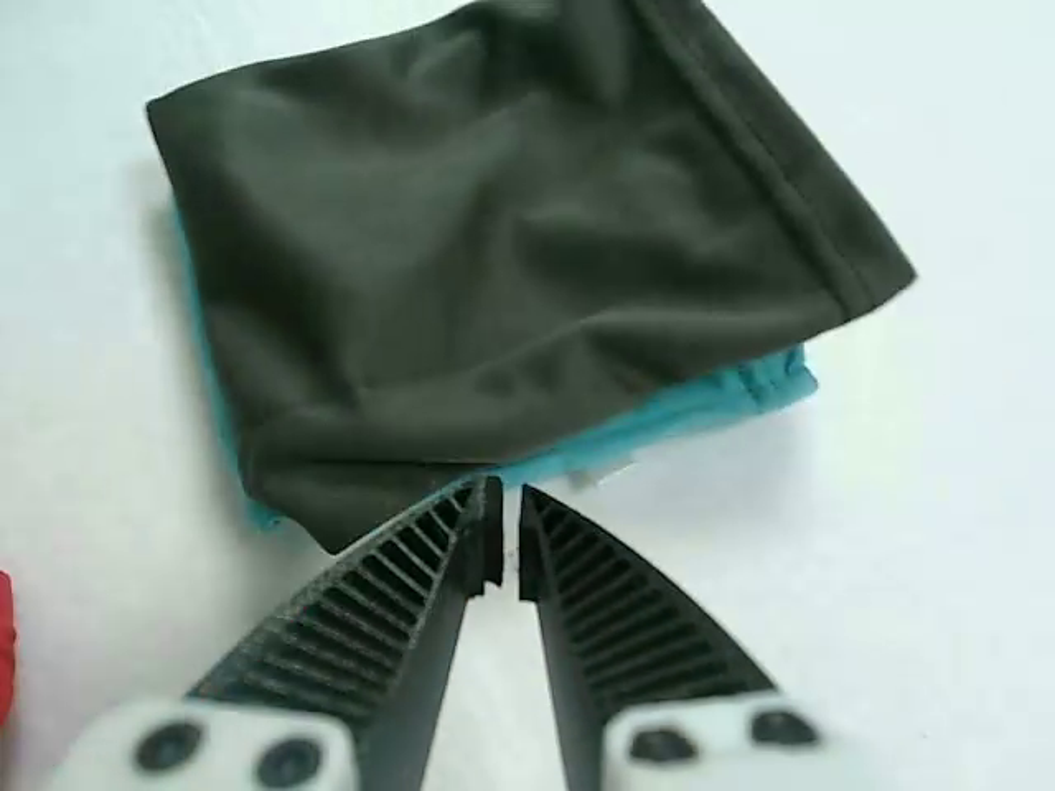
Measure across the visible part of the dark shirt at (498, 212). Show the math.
Physical size: about 15.1 cm
Edge pixels: (208, 341), (776, 89)
Size in the image = sqrt((776 - 208)^2 + (341 - 89)^2) = 621 px
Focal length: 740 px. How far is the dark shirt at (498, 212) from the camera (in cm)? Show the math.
Depth = focal length * physical size / size in the image = 740 * 15.1 / 621 = 18.0 cm
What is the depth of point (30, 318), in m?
0.225
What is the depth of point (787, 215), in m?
0.167
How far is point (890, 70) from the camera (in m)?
0.274
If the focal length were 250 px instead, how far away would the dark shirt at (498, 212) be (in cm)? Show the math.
Depth = focal length * physical size / size in the image = 250 * 15.1 / 621 = 6.1 cm
